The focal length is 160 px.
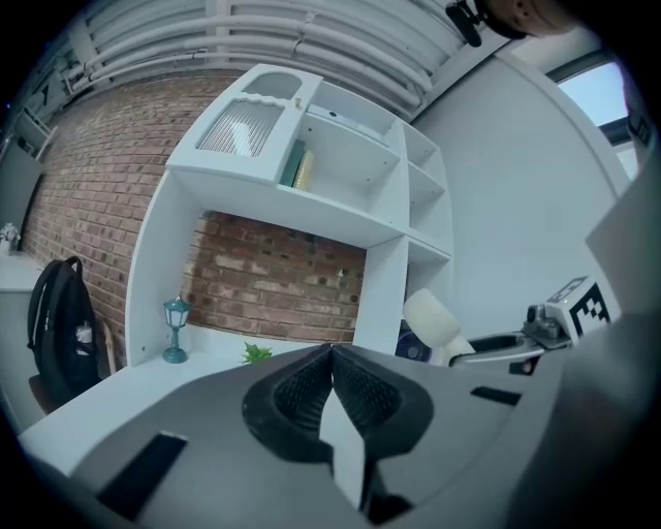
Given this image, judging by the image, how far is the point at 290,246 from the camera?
675mm

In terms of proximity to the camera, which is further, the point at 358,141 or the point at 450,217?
the point at 450,217

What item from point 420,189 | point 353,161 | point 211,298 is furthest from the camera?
point 420,189

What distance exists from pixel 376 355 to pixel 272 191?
1.376ft

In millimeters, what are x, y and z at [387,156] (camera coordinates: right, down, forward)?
(226, -441, 534)

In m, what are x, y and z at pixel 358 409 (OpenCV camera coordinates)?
(0.016, 0.084, 0.072)

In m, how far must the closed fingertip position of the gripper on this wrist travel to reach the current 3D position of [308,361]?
0.04

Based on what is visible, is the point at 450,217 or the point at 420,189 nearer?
the point at 450,217

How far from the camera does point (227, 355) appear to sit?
18.09 inches

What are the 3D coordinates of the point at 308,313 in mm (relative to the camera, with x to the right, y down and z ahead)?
(-103, 213, 674)

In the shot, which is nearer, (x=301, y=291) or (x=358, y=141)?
(x=358, y=141)

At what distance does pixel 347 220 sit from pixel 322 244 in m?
0.28

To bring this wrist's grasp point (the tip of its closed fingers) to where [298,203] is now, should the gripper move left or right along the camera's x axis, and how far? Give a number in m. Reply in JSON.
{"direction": "left", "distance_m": 0.098}

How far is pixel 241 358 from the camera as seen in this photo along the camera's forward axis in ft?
1.56

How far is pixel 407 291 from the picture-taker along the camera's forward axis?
76.4 centimetres

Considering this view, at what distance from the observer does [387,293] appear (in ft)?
1.66

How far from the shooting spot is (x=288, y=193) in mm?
370

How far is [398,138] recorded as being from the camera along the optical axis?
55.9 cm

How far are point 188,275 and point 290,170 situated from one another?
0.58m

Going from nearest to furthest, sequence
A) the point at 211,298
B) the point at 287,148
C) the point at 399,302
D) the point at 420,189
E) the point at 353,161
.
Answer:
the point at 287,148, the point at 399,302, the point at 211,298, the point at 353,161, the point at 420,189

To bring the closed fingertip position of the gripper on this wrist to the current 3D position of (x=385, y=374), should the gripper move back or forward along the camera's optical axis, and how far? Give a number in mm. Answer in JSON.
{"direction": "back", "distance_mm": 46}

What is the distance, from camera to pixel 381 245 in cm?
59.6

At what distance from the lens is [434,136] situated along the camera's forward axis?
0.93 m

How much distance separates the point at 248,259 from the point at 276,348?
1.225ft

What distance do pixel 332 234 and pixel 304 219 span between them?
5.42 inches

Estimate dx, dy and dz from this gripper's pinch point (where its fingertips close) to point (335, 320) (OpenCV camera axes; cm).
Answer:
(0.9, 20.7, 60.5)

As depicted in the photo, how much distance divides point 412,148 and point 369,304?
2.965ft
